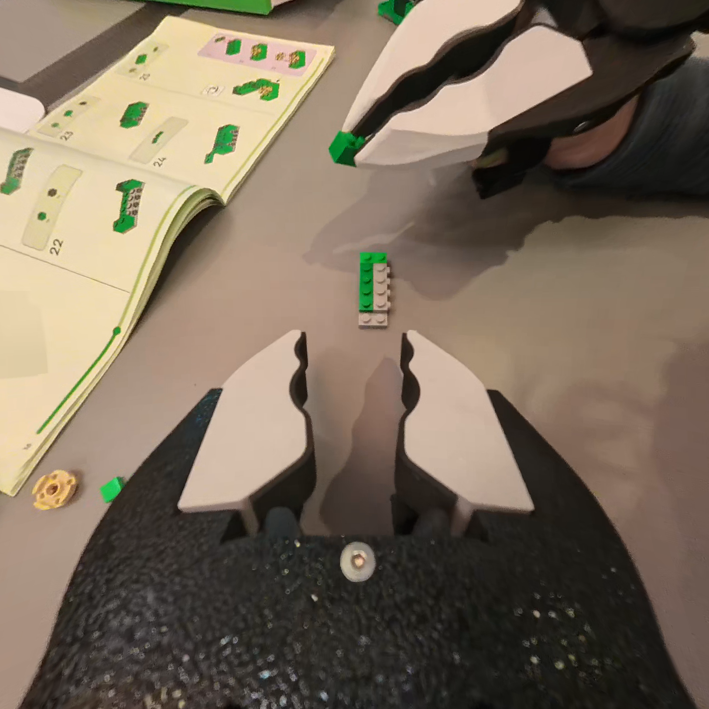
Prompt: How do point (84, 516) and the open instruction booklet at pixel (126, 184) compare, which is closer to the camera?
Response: point (84, 516)

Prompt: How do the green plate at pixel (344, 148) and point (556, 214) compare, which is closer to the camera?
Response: the green plate at pixel (344, 148)

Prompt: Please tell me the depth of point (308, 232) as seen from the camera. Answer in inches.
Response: roughly 7.7 inches

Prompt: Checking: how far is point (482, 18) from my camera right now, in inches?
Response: roughly 4.7 inches

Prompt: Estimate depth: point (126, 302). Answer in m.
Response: roughly 0.166 meters

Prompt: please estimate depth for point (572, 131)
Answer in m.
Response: roughly 0.122 meters

